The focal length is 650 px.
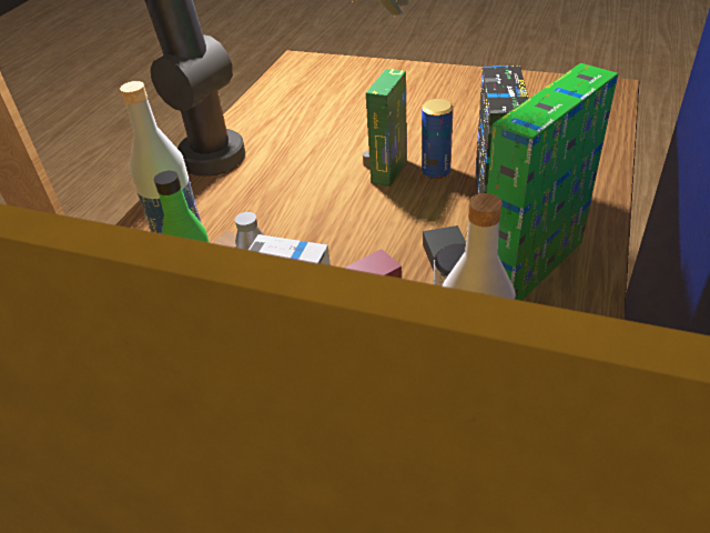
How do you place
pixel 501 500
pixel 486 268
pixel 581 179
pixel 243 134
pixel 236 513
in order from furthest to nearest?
pixel 243 134 > pixel 581 179 > pixel 486 268 > pixel 236 513 > pixel 501 500

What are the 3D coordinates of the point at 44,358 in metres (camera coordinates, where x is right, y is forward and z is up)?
(-0.160, 0.333, -0.047)

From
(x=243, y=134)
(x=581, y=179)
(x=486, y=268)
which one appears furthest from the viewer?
(x=243, y=134)

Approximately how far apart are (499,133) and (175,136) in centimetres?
231.3

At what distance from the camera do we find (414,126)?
1312 millimetres

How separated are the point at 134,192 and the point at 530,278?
6.446 feet

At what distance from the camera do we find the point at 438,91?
141.7 centimetres

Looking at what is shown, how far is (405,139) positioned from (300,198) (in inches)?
8.74

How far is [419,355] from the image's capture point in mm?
231

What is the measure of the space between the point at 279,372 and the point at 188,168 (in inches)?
40.15

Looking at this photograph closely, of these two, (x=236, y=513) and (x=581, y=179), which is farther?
(x=581, y=179)

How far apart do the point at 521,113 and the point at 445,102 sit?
0.35 metres

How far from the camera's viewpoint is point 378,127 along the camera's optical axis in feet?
3.56

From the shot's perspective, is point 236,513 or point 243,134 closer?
point 236,513

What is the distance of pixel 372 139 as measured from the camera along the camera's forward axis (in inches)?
43.52

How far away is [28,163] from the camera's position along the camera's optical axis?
6.705 ft

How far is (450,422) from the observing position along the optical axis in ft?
0.82

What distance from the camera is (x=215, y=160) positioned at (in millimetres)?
1201

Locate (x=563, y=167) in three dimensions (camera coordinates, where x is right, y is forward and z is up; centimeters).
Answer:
(26.4, 82.1, 12.6)

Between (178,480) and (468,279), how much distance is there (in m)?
0.36

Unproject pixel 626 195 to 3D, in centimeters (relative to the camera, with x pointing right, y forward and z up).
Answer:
(45.8, 109.0, 11.9)

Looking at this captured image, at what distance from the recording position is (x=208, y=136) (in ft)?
3.92
